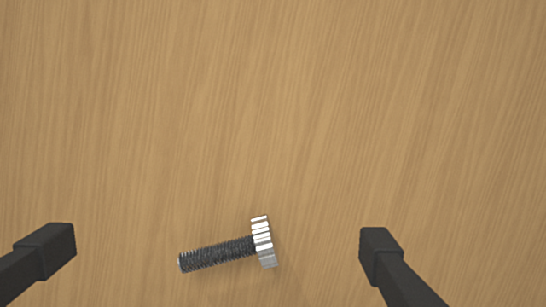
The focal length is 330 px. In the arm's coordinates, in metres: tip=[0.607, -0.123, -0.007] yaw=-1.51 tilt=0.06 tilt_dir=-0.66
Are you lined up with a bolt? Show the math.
Bolt: at (235, 249)
Spot straight below the gripper: (233, 191)
Gap right in the image ≈ 0.002 m
Gap up in the image ≈ -0.027 m
Image right, in the arm's axes = (cos(yaw), sin(yaw)) = (cos(-1.51), sin(-1.51)) = (0.061, -0.998)
Image up, in the arm's axes = (-sin(yaw), cos(yaw)) = (0.998, 0.061)
Move = gap right · image right + gap up · image up = 0.002 · (0.061, -0.998) + (-0.027) · (0.998, 0.061) = (-0.027, -0.004) m
New position = tip + move = (0.607, -0.123) + (-0.027, -0.004) = (0.580, -0.127) m
Distance to move = √((-0.027)² + (-0.004)²) = 0.027 m
Lined up (within 0.02 m)? 0.027 ≥ 0.02, so no
